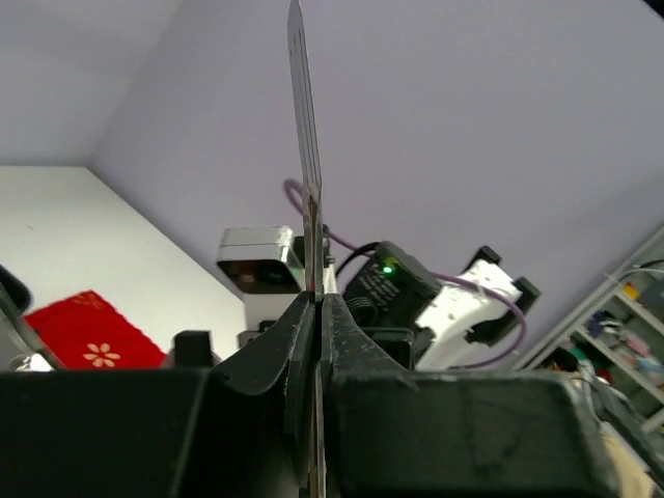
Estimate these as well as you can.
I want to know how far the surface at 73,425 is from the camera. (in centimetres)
Maybe 3.1 cm.
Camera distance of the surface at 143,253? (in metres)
It's about 0.813 m away.
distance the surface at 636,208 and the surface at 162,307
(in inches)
Roughly 35.4 in.
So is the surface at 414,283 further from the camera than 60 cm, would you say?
No
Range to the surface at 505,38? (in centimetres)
Depth: 73.0 cm.
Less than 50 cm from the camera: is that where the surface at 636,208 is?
No
